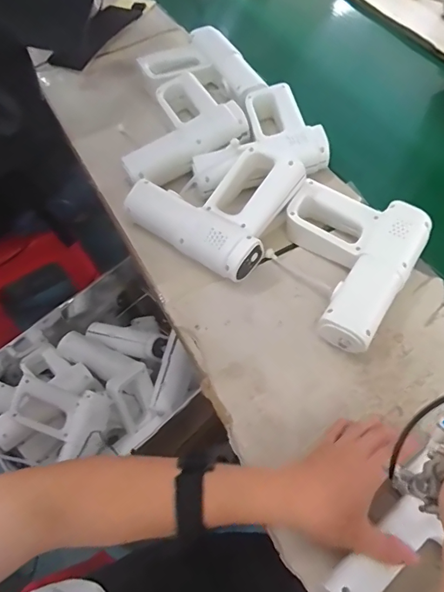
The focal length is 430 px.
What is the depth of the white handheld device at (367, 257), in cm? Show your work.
Endpoints: (401, 201), (326, 342)
Physical span ≈ 21.5 cm
Span in the image = √((401 - 326)² + (342 - 201)²) = 160 px
Depth = focal length × physical span / span in the image = 430 × 21.5 / 160 = 57.8 cm
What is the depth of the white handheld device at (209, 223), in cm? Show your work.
Endpoints: (133, 187), (262, 256)
Physical span ≈ 21.3 cm
Span in the image = √((262 - 133)² + (256 - 187)²) = 146 px
Depth = focal length × physical span / span in the image = 430 × 21.3 / 146 = 62.7 cm
